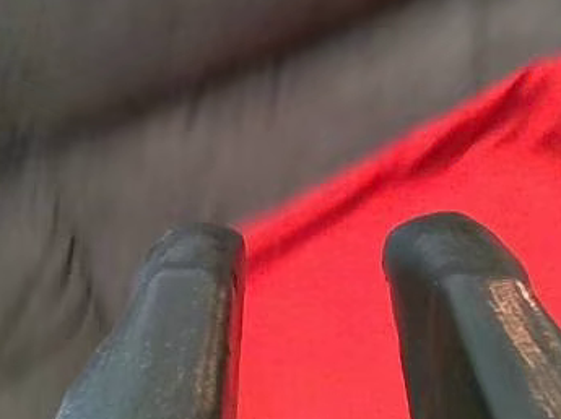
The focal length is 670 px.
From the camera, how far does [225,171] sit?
596 millimetres

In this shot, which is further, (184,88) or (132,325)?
(184,88)

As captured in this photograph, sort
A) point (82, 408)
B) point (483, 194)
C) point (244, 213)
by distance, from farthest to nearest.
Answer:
point (244, 213) > point (483, 194) > point (82, 408)

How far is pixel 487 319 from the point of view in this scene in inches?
2.65

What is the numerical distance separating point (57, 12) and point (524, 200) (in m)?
0.410

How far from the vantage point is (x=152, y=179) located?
608mm

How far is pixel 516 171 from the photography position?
1.746ft

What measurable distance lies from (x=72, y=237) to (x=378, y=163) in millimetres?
305

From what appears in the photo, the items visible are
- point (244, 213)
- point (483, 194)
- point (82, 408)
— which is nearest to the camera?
point (82, 408)

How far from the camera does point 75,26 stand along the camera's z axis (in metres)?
0.551

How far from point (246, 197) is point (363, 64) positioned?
15.6 centimetres

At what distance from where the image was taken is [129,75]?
575mm

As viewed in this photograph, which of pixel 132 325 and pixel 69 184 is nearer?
pixel 132 325

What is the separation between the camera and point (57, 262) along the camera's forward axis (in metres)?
0.646

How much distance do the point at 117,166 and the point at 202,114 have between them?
95 mm

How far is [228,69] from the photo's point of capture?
58.1cm

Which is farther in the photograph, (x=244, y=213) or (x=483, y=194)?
(x=244, y=213)

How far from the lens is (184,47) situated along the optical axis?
56.1 cm

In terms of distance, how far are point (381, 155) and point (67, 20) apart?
28.8cm

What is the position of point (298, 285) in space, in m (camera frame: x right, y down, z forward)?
(0.014, 0.062, 0.537)

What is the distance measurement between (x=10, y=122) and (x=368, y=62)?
0.332 metres

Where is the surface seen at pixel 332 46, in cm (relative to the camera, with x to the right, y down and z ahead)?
(4.5, -14.2, 57.4)

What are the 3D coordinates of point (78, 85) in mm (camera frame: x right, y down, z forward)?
(-179, -110, 582)
